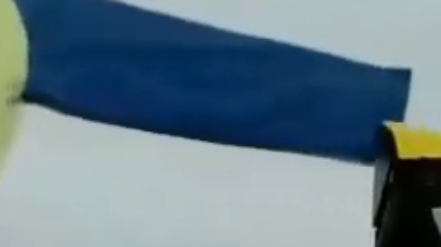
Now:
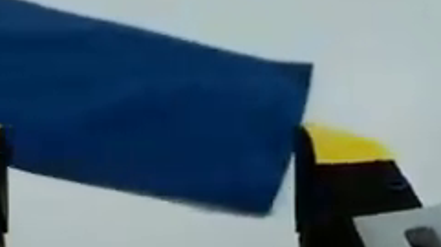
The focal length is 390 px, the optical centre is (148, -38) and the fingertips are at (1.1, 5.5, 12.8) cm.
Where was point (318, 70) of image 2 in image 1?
[414, 74]
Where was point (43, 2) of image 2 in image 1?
[199, 21]
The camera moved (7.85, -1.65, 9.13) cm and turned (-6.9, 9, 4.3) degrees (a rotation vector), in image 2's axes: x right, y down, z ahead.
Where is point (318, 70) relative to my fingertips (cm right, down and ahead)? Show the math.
Match in image 1: (414, 74)
Lens distortion: too large to triangulate
Depth ≈ 19.8 cm
Right of the camera ≈ 9.5 cm
Down from the camera ≈ 6.0 cm
From the fingertips = (right, down, depth) − fingertips = (9.5, 6.0, 19.8) − (1.1, 5.5, 12.8) = (8.4, 0.5, 7.0) cm
Between the fingers? no
